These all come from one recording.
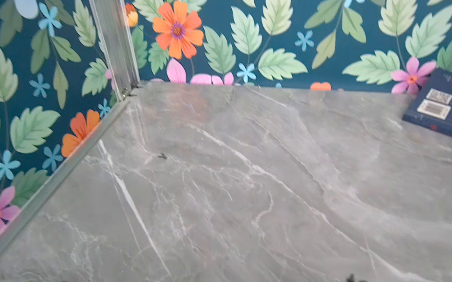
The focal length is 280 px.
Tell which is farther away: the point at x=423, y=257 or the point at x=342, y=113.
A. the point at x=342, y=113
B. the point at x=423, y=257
A.
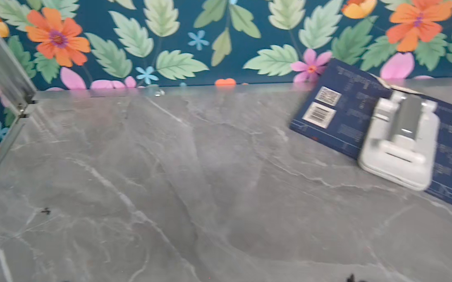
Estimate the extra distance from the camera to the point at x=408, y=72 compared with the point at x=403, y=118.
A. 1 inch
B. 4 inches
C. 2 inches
B.
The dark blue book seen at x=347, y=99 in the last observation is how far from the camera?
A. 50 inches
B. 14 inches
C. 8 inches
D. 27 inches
B.
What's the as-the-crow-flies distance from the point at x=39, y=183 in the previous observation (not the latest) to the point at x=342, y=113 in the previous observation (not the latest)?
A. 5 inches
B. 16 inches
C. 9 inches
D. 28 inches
B.
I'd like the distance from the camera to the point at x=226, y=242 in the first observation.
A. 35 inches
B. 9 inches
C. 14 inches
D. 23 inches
B.
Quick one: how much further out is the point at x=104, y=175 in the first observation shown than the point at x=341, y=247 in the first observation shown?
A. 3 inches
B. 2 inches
A.
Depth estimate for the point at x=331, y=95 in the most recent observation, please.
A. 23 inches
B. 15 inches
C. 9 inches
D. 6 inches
B.
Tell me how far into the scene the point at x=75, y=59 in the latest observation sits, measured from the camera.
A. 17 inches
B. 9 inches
A.
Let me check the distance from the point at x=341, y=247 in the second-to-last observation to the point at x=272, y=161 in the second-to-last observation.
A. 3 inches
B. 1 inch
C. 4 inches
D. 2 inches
C.
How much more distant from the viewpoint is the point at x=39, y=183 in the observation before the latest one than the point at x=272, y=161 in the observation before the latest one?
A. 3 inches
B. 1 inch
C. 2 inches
C.
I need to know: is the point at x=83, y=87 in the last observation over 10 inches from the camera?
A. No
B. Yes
B.
